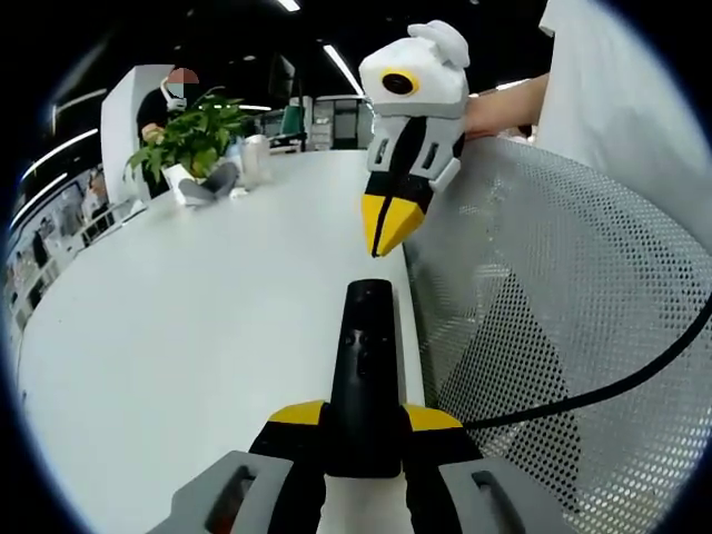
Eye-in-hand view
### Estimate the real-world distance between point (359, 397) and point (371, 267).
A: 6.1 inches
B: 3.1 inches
A

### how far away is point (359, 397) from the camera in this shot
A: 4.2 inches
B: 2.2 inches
A

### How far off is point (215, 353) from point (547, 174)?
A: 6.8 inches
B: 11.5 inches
B

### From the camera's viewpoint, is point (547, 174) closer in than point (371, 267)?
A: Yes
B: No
A

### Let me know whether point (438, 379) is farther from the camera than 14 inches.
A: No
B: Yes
A

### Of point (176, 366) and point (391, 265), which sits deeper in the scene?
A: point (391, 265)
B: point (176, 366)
A

